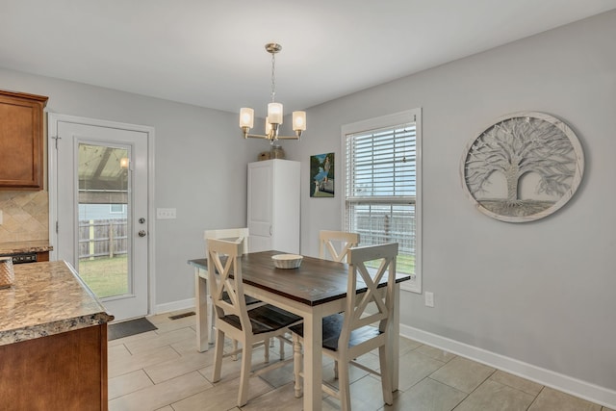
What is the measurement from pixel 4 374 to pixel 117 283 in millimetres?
2868

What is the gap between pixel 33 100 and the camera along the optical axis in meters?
2.89

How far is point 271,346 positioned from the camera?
9.64 ft

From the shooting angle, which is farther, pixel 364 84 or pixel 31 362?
pixel 364 84

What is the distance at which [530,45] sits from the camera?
2.40 meters

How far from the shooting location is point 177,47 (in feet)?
8.41

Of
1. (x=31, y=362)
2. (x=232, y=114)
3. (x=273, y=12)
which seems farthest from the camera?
(x=232, y=114)

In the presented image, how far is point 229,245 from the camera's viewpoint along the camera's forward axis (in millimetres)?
2061

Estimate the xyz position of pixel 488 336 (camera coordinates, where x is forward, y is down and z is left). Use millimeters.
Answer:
(2604, 1006, -1386)

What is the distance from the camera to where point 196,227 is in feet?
13.5

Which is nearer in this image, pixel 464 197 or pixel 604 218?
pixel 604 218

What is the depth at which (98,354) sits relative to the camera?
1119mm

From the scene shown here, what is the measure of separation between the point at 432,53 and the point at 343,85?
3.12ft

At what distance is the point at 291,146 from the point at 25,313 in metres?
3.61

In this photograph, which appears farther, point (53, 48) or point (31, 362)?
point (53, 48)

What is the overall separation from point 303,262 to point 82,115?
264 centimetres

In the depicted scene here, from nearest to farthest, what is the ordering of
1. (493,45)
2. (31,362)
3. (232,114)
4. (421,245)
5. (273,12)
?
1. (31,362)
2. (273,12)
3. (493,45)
4. (421,245)
5. (232,114)

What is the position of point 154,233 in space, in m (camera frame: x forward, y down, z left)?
(3.78, 0.31, 1.71)

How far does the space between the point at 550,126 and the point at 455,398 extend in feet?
6.23

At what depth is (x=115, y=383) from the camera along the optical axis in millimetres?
2338

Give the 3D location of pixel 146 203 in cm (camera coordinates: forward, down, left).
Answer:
(373, -2, 177)

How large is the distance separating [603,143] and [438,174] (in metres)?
1.08

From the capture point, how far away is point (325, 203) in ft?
13.1
